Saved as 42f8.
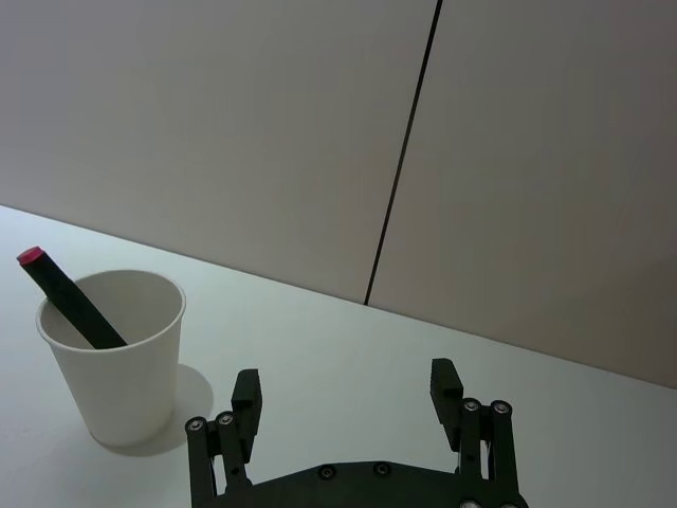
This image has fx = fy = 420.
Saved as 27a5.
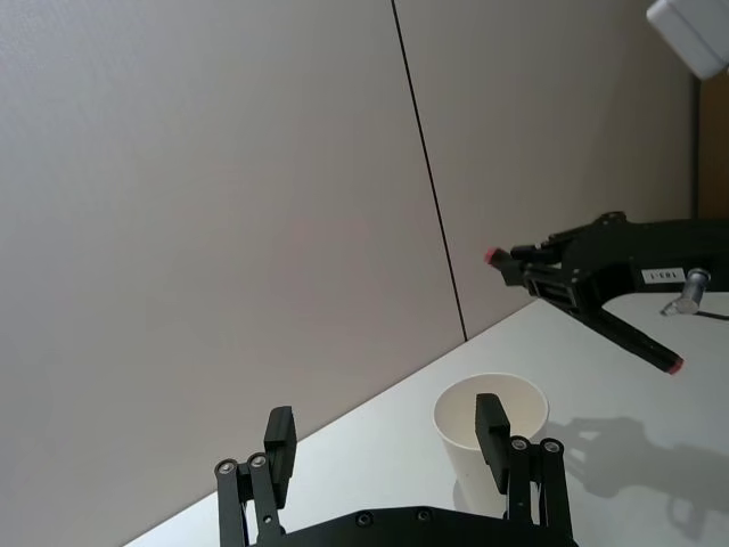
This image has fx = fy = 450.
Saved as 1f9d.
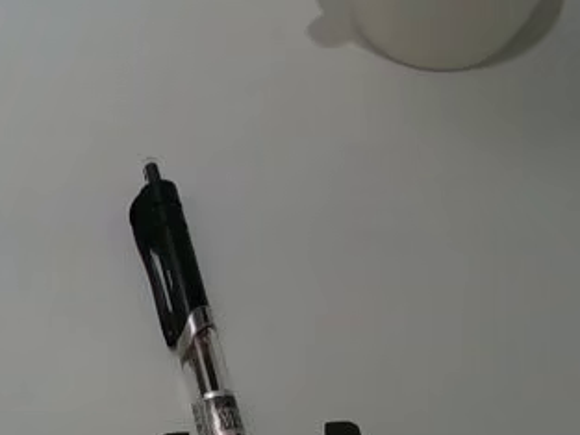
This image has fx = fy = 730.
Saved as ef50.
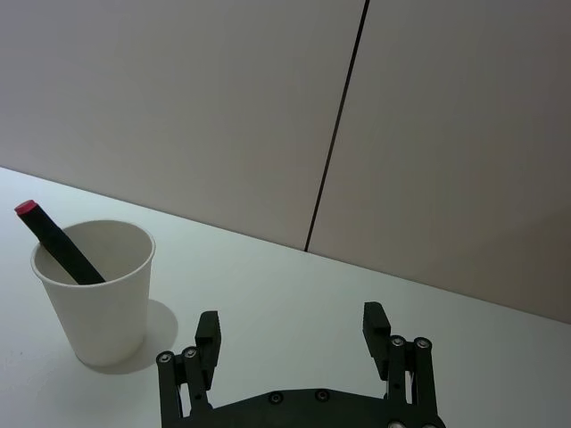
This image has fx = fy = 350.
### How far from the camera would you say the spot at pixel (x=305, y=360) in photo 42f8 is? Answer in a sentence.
I'd say 0.419 m.

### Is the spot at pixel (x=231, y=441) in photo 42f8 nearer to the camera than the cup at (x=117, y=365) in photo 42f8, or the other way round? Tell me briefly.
The spot at pixel (x=231, y=441) in photo 42f8.

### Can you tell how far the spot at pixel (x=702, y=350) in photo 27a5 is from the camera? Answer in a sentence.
I'd estimate 0.502 m.

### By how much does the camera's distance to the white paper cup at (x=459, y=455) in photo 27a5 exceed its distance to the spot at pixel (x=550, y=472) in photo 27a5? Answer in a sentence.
My estimate is 0.173 m.

